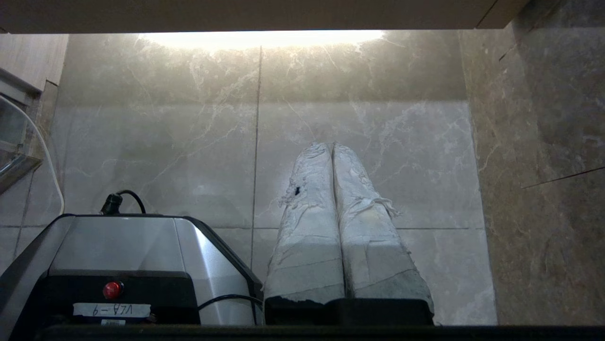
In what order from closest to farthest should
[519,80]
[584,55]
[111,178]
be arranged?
[584,55]
[519,80]
[111,178]

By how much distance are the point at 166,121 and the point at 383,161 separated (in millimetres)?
584

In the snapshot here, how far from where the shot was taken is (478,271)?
68.5cm

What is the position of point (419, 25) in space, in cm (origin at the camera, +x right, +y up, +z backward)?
(23.6, 30.6, -63.1)

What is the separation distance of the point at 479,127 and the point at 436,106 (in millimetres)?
118

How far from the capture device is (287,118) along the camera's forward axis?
0.82 m

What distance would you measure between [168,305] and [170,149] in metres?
0.44

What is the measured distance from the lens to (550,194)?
1.660 feet

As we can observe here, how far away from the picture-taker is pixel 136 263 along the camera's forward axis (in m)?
0.50

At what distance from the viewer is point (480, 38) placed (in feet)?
2.42

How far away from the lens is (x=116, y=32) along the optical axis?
641 millimetres

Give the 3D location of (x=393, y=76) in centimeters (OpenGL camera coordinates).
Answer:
(23.8, 26.3, -83.1)

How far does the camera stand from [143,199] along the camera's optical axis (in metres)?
0.77

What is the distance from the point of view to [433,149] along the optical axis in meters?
0.77

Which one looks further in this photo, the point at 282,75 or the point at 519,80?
the point at 282,75

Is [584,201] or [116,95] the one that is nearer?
[584,201]

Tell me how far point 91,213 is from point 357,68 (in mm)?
784

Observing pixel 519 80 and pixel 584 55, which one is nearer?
pixel 584 55

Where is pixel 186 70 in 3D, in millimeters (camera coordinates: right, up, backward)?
(-335, 292, -861)

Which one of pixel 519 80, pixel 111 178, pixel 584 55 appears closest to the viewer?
pixel 584 55

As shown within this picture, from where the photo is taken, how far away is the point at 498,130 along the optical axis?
66.5 centimetres

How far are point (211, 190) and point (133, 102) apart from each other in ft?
1.13

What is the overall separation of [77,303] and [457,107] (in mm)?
902
